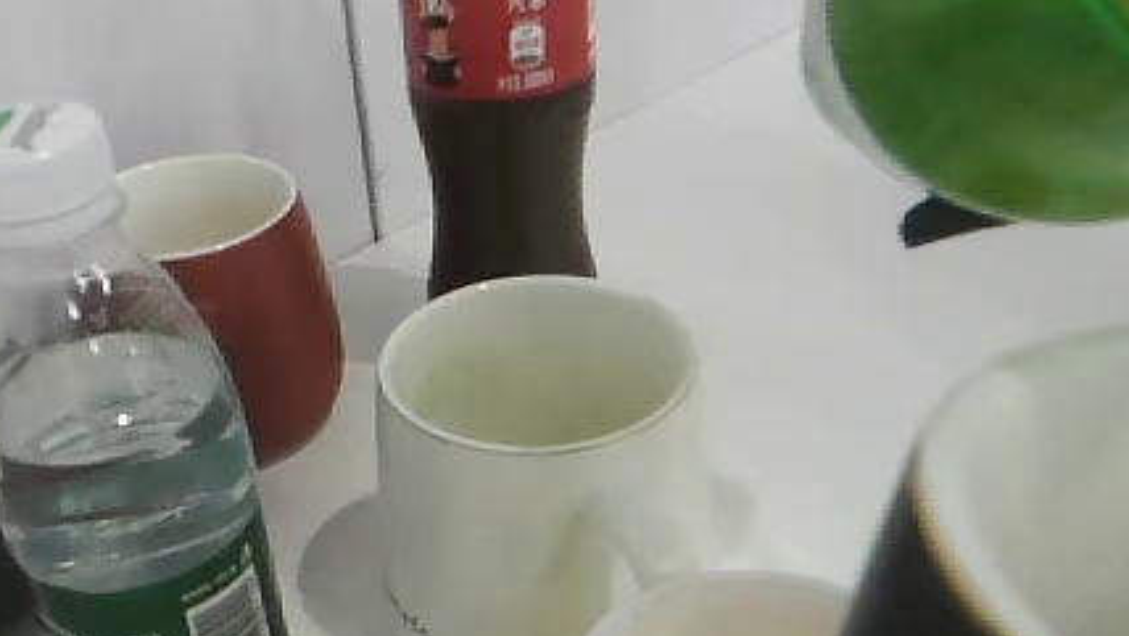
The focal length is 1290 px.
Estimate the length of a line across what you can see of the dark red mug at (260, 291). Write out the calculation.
True span ≈ 10.6 cm
Edges: (183, 156), (329, 413)
Span in pixels = √((329 - 183)² + (413 - 156)²) = 296 px
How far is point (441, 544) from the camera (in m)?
0.323
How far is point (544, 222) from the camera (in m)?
0.432
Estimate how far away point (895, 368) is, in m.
0.454
